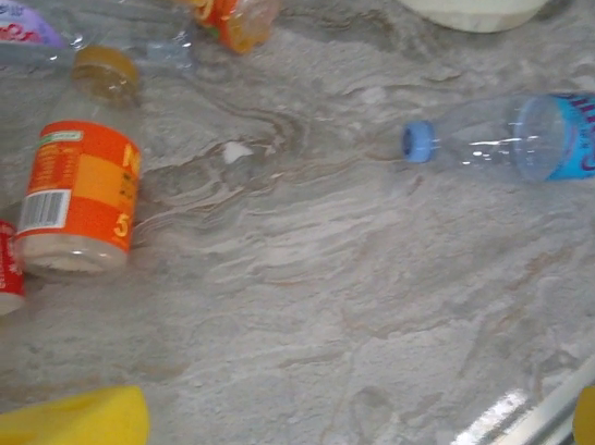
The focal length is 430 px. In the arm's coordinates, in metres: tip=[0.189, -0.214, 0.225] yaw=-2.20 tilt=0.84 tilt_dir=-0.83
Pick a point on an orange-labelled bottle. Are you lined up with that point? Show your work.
Orange-labelled bottle: pixel (79, 195)
Spot straight below the gripper: (293, 413)
Offset right in the picture ~ -0.132 m
Offset up in the picture ~ 0.115 m
Picture right, in the arm's axes = (cos(yaw), sin(yaw)) = (cos(-2.20), sin(-2.20)) = (-0.589, -0.808)
Picture up, in the arm's axes = (-sin(yaw), cos(yaw)) = (0.808, -0.589)
Move = offset right * picture right + offset up * picture up = -0.132 * (-0.589, -0.808) + 0.115 * (0.808, -0.589) = (0.171, 0.039) m
Target = tip + move = (0.189, -0.214) + (0.171, 0.039) = (0.360, -0.175) m
Length of the move = sqrt(0.171**2 + 0.039**2) = 0.175 m
Lined up (within 0.02 m)? 0.175 >= 0.02, so no
